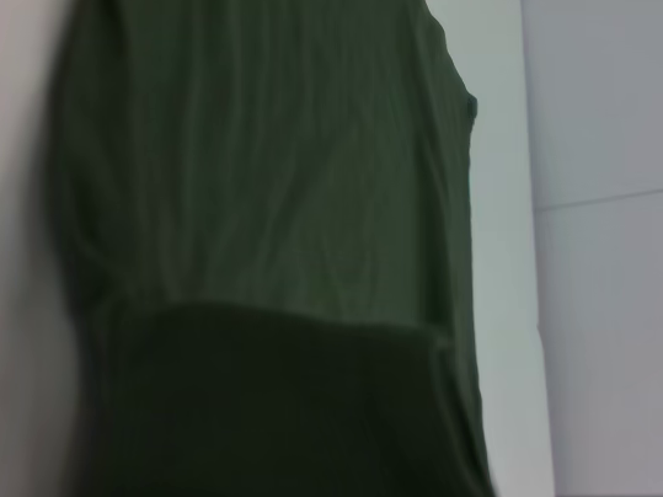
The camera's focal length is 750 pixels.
The z-distance from the camera to the spot at (463, 340) is 59 centimetres.
Along the viewing axis, the spot at (314, 78) lies beyond the spot at (190, 106) by 12 centimetres.
A string stretched from the spot at (530, 37) to the spot at (434, 151) would measure 64 centimetres.
Straight-line distance, the spot at (623, 370) to the spot at (314, 78): 67 centimetres.
From the spot at (190, 106) to the spot at (485, 246) it is 50 centimetres.
The camera is separated from the spot at (434, 151) by 59 centimetres.
Between the spot at (530, 37) and the spot at (623, 370), the object deeper in the scene is the spot at (530, 37).
The camera is separated from the spot at (485, 246) by 74 centimetres.
